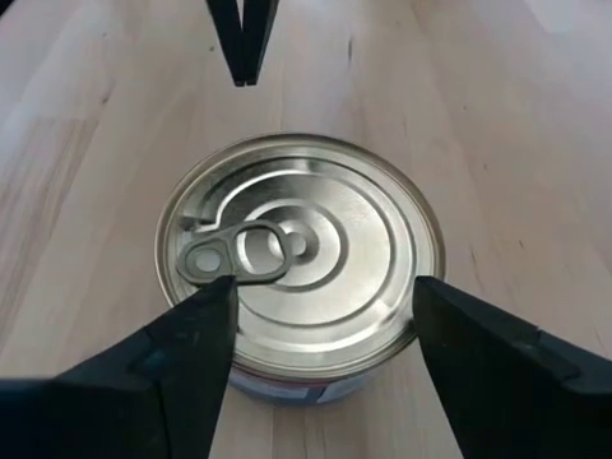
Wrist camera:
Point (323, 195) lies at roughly 126 mm from the camera.
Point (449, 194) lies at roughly 235 mm from the camera.
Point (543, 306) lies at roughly 197 mm from the camera.
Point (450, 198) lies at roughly 234 mm from the camera.
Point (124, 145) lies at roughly 235 mm from the camera.
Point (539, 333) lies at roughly 74 mm from the camera.
